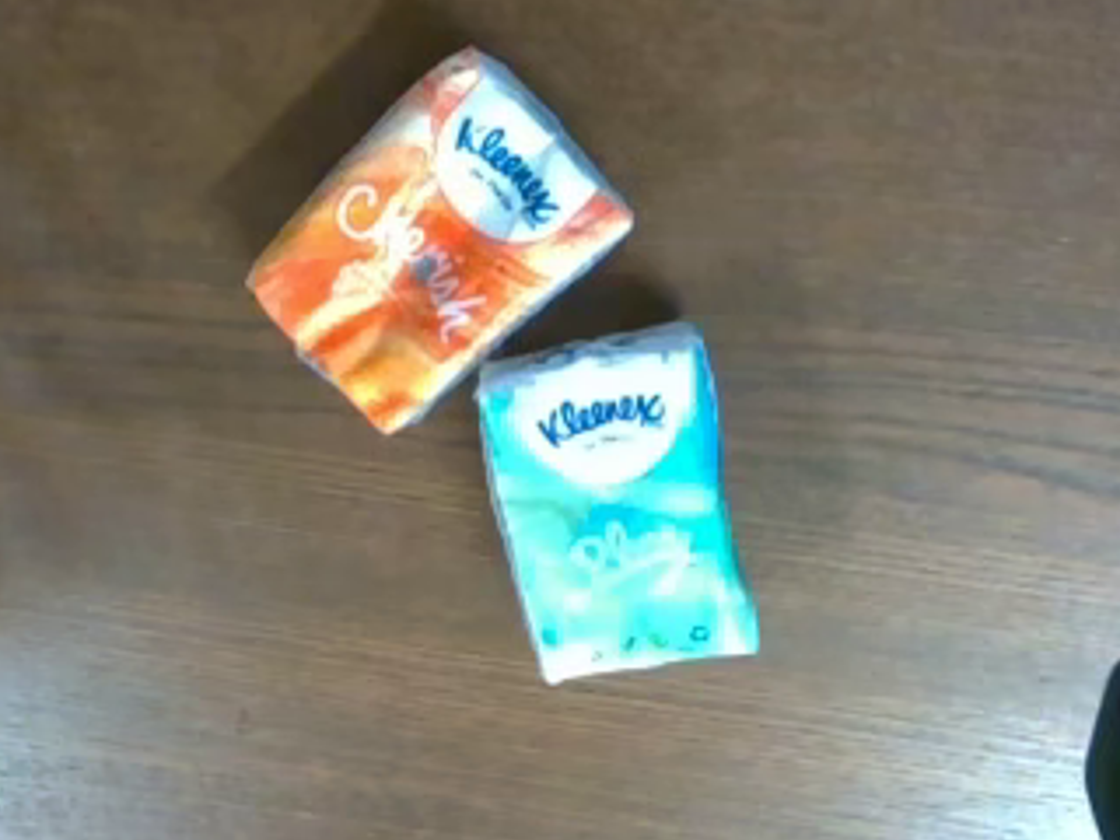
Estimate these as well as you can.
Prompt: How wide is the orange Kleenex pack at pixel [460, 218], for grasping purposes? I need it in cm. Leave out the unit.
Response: 5.3

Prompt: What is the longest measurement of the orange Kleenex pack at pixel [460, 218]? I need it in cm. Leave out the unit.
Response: 7.8

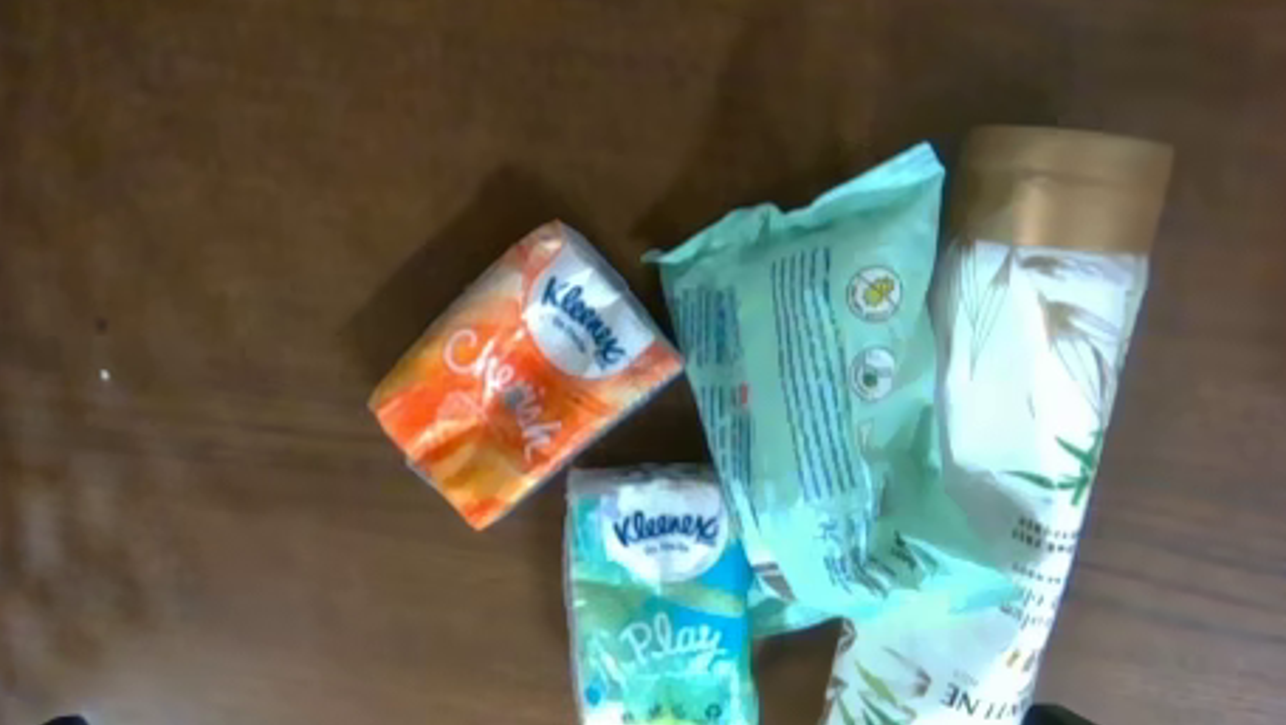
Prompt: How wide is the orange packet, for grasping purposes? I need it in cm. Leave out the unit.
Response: 5.2

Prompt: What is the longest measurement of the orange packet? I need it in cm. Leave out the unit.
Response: 7.7

